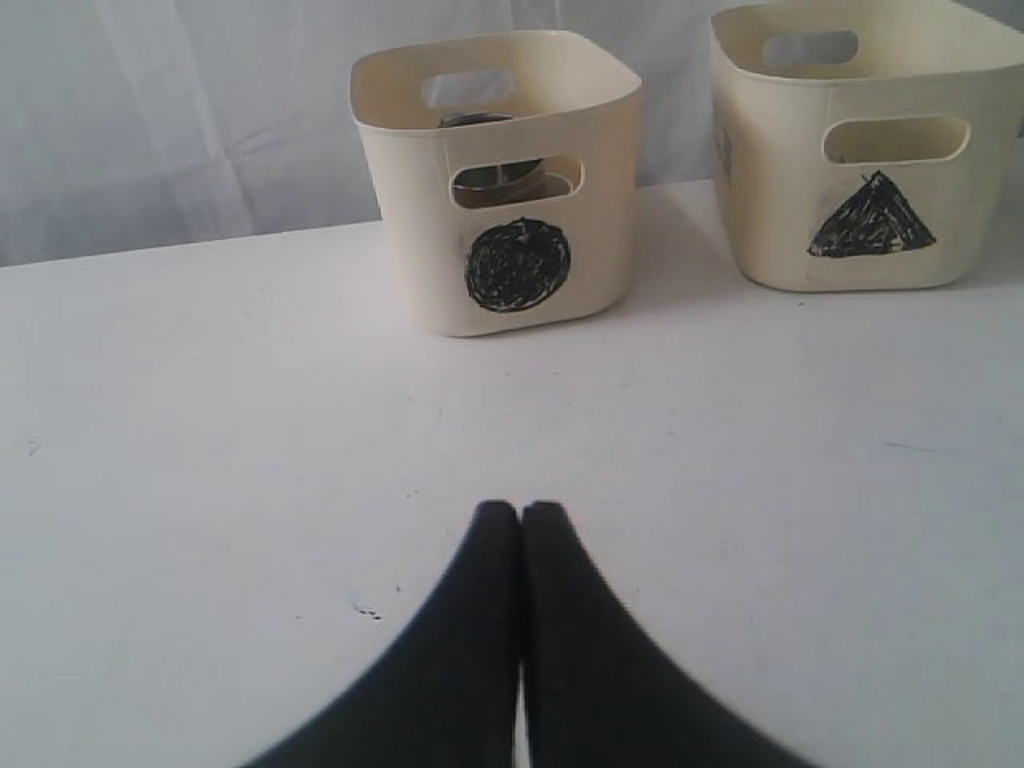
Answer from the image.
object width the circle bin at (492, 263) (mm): 158
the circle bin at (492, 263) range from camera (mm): 486
